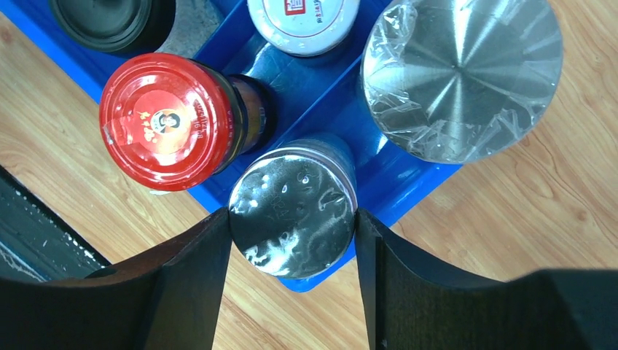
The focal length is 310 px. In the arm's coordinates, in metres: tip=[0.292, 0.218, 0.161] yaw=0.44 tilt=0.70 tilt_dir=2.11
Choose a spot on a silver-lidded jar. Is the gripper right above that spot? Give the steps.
Silver-lidded jar: pixel (292, 205)
Where the gripper would land: (293, 214)
Error right in the image ≈ 0.002 m
Error up in the image ≈ 0.009 m
Image right, in the arm's axes = (cos(yaw), sin(yaw)) = (cos(0.44), sin(0.44)) = (0.905, 0.426)
Image up, in the arm's axes = (-sin(yaw), cos(yaw)) = (-0.426, 0.905)
Move = error right * image right + error up * image up = 0.002 * (0.905, 0.426) + 0.009 * (-0.426, 0.905) = (-0.002, 0.009) m
Goal = tip + move = (0.292, 0.218) + (-0.002, 0.009) = (0.290, 0.227) m
Length of the move = sqrt((-0.002)^2 + 0.009^2) = 0.009 m
Lined up (within 0.02 m)? 0.009 < 0.02, so yes
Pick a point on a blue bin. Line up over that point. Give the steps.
Blue bin: pixel (312, 83)
Where the gripper would land: (293, 214)
Error right in the image ≈ -0.001 m
Error up in the image ≈ 0.075 m
Image right, in the arm's axes = (cos(yaw), sin(yaw)) = (cos(0.44), sin(0.44)) = (0.905, 0.426)
Image up, in the arm's axes = (-sin(yaw), cos(yaw)) = (-0.426, 0.905)
Move = error right * image right + error up * image up = -0.001 * (0.905, 0.426) + 0.075 * (-0.426, 0.905) = (-0.033, 0.067) m
Goal = tip + move = (0.292, 0.218) + (-0.033, 0.067) = (0.259, 0.285) m
Length of the move = sqrt((-0.033)^2 + 0.067^2) = 0.075 m
Lined up before the move (within 0.02 m)? 0.075 >= 0.02, so no
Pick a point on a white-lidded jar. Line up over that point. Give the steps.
White-lidded jar: pixel (305, 25)
Where the gripper would land: (293, 214)
Error right in the image ≈ 0.002 m
Error up in the image ≈ 0.094 m
Image right, in the arm's axes = (cos(yaw), sin(yaw)) = (cos(0.44), sin(0.44)) = (0.905, 0.426)
Image up, in the arm's axes = (-sin(yaw), cos(yaw)) = (-0.426, 0.905)
Move = error right * image right + error up * image up = 0.002 * (0.905, 0.426) + 0.094 * (-0.426, 0.905) = (-0.038, 0.086) m
Goal = tip + move = (0.292, 0.218) + (-0.038, 0.086) = (0.254, 0.304) m
Length of the move = sqrt((-0.038)^2 + 0.086^2) = 0.094 m
Lined up before the move (within 0.02 m)? 0.094 >= 0.02, so no
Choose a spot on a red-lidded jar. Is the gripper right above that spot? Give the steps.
Red-lidded jar: pixel (183, 114)
Where the gripper would land: (293, 214)
Error right in the image ≈ -0.051 m
Error up in the image ≈ 0.046 m
Image right, in the arm's axes = (cos(yaw), sin(yaw)) = (cos(0.44), sin(0.44)) = (0.905, 0.426)
Image up, in the arm's axes = (-sin(yaw), cos(yaw)) = (-0.426, 0.905)
Move = error right * image right + error up * image up = -0.051 * (0.905, 0.426) + 0.046 * (-0.426, 0.905) = (-0.066, 0.020) m
Goal = tip + move = (0.292, 0.218) + (-0.066, 0.020) = (0.226, 0.238) m
Length of the move = sqrt((-0.066)^2 + 0.020^2) = 0.069 m
Lined up (within 0.02 m)? 0.069 >= 0.02, so no
